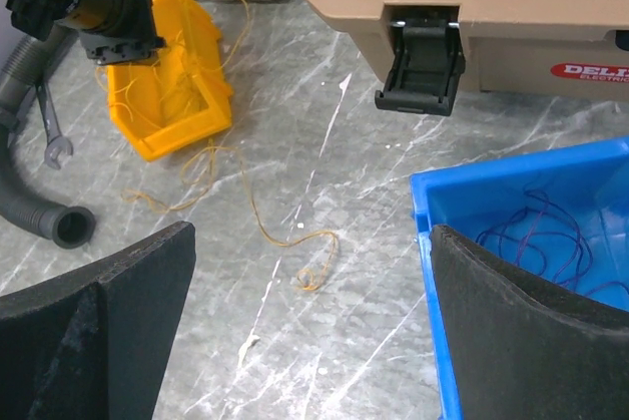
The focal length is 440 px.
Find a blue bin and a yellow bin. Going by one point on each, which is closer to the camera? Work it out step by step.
Blue bin: pixel (536, 164), depth ≈ 28.7 cm
Yellow bin: pixel (165, 99), depth ≈ 56.6 cm
Comparison: 28.7 < 56.6
Answer: blue bin
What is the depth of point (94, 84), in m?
0.62
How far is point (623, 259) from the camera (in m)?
0.33
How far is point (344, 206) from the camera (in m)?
0.45
